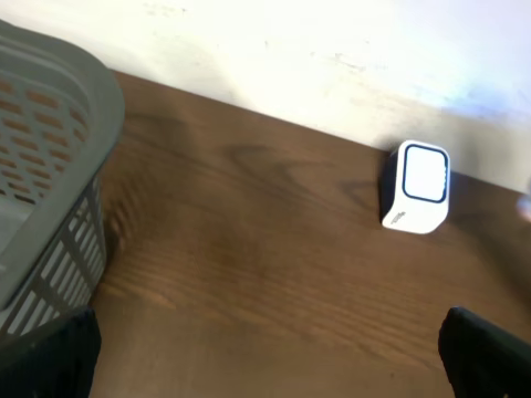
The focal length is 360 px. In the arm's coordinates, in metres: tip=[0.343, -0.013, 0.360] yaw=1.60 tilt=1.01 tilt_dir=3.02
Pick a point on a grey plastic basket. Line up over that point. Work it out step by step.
Grey plastic basket: pixel (17, 103)
Going straight down, the gripper lands at: (188, 391)
Offset right in the picture ≈ -0.182 m
Offset up in the picture ≈ 0.209 m
Picture right, in the arm's axes = (cos(yaw), sin(yaw)) = (cos(1.60), sin(1.60)) = (-0.029, 1.000)
Picture up, in the arm's axes = (-sin(yaw), cos(yaw)) = (-1.000, -0.029)
Move = offset right × picture right + offset up × picture up = -0.182 × (-0.029, 1.000) + 0.209 × (-1.000, -0.029) = (-0.204, -0.188) m
Goal = tip + move = (0.343, -0.013) + (-0.204, -0.188) = (0.139, -0.201) m
Length of the move = √((-0.204)² + (-0.188)²) = 0.277 m
Lined up before moving (within 0.02 m)? 0.277 ≥ 0.02, so no
